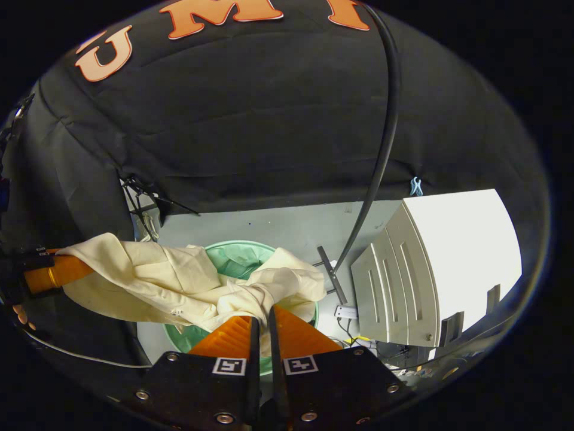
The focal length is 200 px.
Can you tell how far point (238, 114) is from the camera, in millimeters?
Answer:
601
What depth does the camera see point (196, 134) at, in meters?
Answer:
0.641
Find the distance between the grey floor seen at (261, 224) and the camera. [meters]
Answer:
1.068
